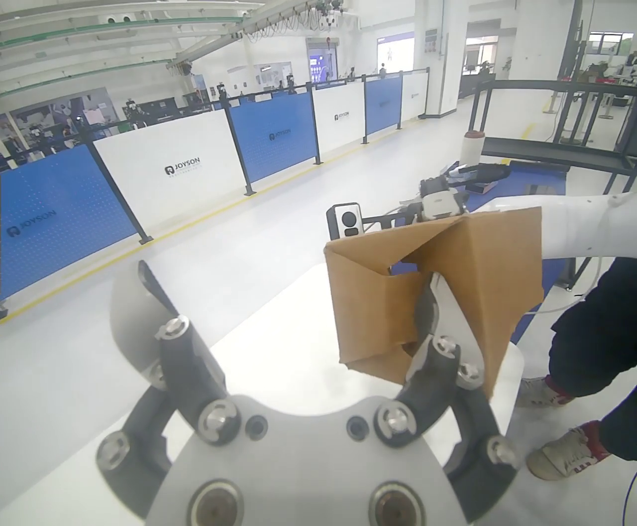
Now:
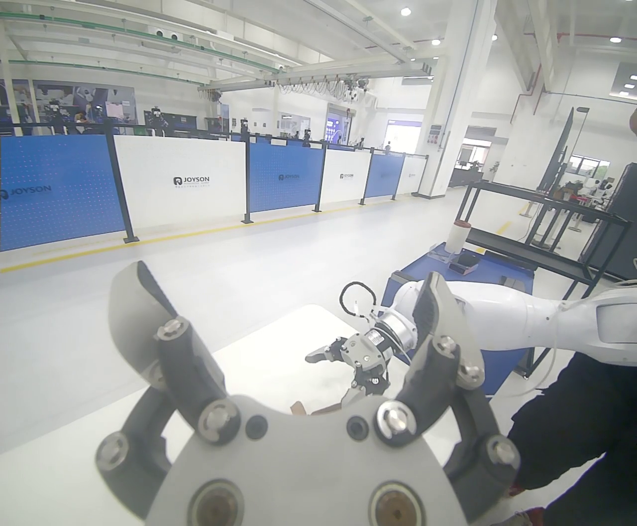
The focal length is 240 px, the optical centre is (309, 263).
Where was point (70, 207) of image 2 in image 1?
[81, 224]
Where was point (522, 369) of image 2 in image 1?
[564, 282]
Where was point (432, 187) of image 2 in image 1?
[440, 103]
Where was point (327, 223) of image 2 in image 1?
[332, 173]
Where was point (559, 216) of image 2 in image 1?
[587, 106]
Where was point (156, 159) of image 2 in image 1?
[143, 154]
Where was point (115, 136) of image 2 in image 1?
[98, 142]
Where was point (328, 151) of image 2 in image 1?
[316, 93]
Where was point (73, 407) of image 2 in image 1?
[135, 401]
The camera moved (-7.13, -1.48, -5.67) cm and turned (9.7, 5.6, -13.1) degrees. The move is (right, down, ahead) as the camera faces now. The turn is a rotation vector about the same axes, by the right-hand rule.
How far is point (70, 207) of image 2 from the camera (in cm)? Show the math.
Match in image 1: (81, 224)
Lens distortion: too large to triangulate
Estimated depth ≈ 219.1 cm
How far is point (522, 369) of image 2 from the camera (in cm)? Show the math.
Match in image 1: (564, 282)
Lens distortion: too large to triangulate
Estimated depth ≈ 151.3 cm
